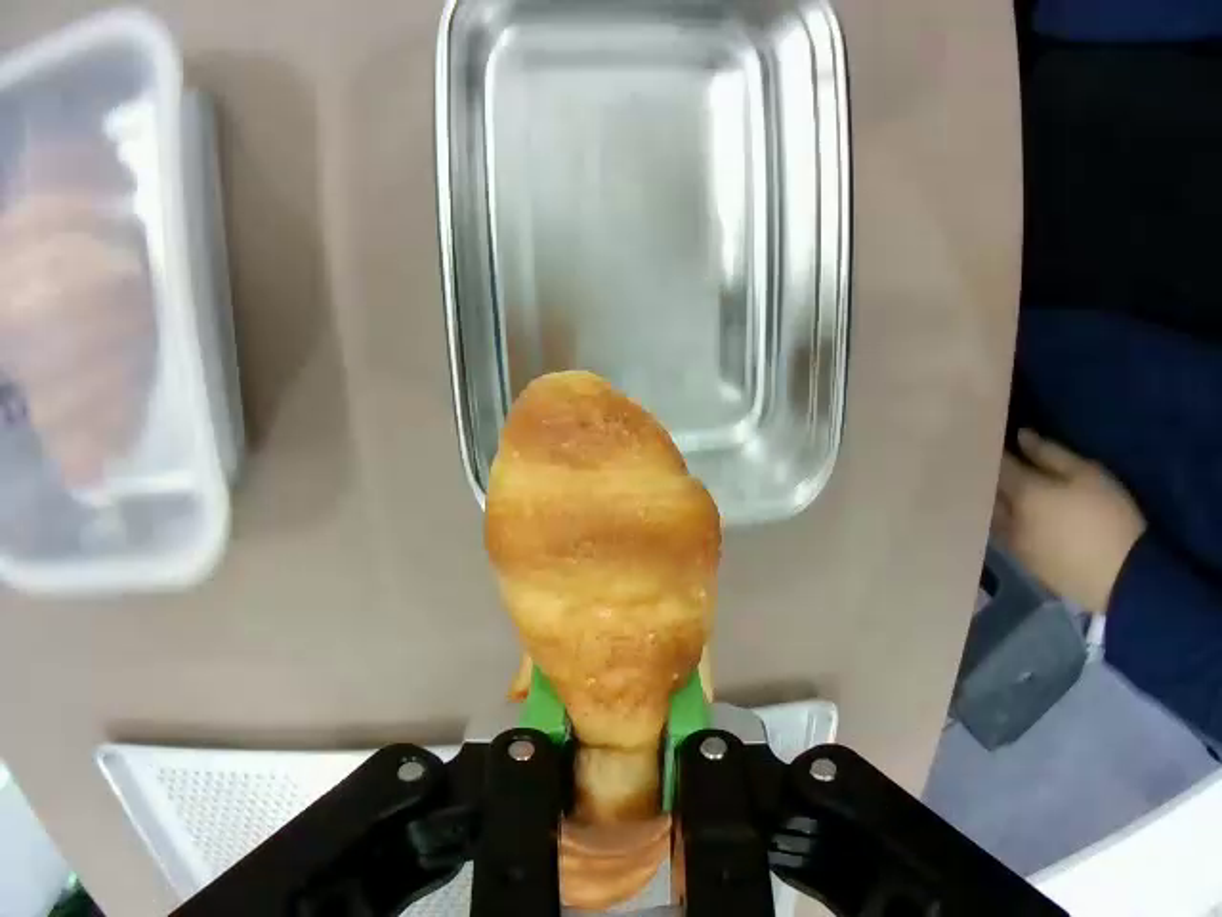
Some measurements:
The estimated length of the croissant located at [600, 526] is 2.5 in.
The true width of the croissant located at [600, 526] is 1.5 in.
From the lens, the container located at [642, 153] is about 9.5 in away.
